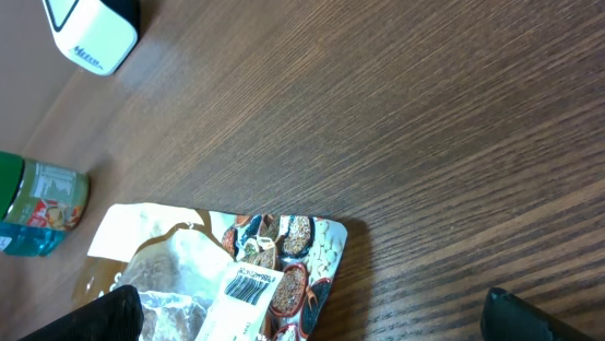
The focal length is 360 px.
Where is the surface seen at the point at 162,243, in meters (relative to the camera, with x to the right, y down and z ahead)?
(-0.090, 0.047, 0.230)

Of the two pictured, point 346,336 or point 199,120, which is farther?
point 199,120

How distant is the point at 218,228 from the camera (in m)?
0.199

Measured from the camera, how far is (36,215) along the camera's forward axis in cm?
34.6

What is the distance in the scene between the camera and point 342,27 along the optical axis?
191 mm

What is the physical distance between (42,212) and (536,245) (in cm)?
40.3

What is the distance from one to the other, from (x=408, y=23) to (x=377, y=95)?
3.6cm

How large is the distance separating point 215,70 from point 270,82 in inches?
2.83

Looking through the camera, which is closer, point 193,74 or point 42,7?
point 193,74

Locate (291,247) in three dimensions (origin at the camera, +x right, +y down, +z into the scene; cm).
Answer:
(-0.5, 3.4, 15.5)

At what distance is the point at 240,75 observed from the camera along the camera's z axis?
24.5cm

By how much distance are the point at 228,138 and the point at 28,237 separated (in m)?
0.309

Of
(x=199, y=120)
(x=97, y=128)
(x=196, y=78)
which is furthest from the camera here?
(x=97, y=128)

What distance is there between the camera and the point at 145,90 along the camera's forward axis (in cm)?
35.4

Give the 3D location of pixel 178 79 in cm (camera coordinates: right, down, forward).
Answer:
(-10.7, -7.9, 31.1)

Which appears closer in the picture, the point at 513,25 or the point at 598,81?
the point at 598,81

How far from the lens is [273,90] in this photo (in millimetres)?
215

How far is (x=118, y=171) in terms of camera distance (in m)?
0.343

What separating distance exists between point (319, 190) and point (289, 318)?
0.059 meters

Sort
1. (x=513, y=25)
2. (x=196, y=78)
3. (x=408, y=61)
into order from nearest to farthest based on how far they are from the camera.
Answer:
(x=513, y=25) → (x=408, y=61) → (x=196, y=78)

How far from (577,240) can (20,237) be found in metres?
0.482

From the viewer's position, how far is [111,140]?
37.8cm

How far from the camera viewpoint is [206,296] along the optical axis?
18.1 cm
